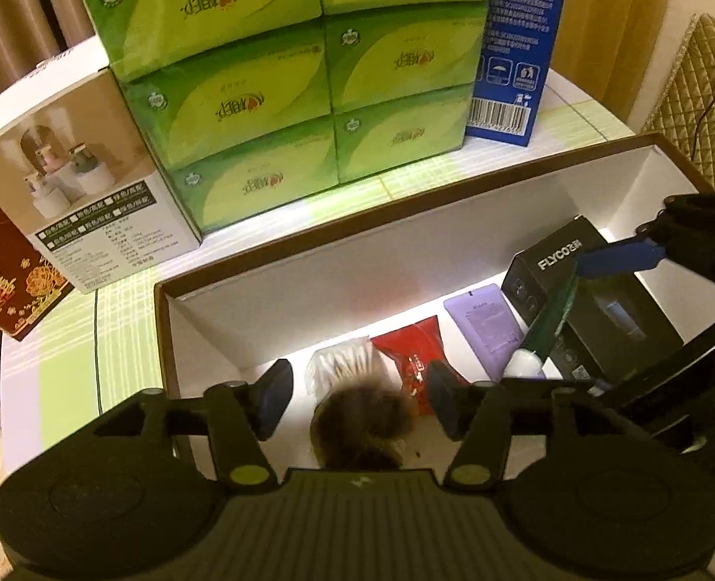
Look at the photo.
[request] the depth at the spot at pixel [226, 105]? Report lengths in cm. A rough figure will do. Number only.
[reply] 21
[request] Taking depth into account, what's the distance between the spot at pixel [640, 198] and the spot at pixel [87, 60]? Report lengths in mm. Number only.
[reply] 418
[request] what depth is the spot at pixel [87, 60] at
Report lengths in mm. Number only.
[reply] 159
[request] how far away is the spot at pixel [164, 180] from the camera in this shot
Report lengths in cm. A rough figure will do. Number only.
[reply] 24
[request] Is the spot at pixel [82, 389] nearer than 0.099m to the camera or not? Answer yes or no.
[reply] No.
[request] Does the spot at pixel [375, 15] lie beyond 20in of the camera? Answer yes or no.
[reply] No.
